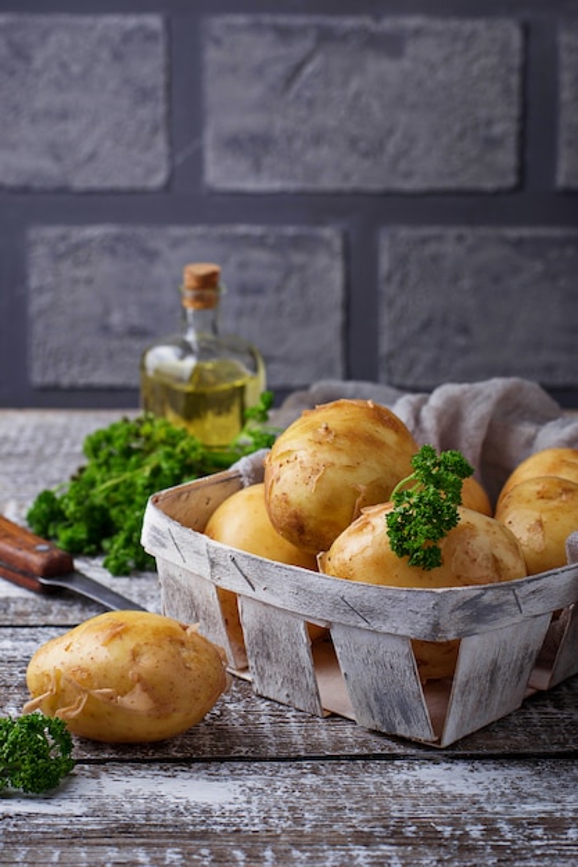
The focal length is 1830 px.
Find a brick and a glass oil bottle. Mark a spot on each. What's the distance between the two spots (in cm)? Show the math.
Brick: pixel (144, 298), depth ≈ 142.1 cm
Glass oil bottle: pixel (203, 367), depth ≈ 104.8 cm
Gap across the image ≈ 9.2 cm
Depth gap = 142.1 - 104.8 = 37.3 cm
Straight-line distance = √(gap across the image² + depth gap²) = √(9.2² + 37.3²) = 38.4 cm
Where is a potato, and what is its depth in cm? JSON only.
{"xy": [456, 569], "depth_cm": 71.7}
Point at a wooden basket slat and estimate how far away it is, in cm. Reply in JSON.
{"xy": [492, 676], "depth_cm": 72.6}
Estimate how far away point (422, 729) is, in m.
0.72
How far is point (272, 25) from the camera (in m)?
1.37
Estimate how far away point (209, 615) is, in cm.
77.4
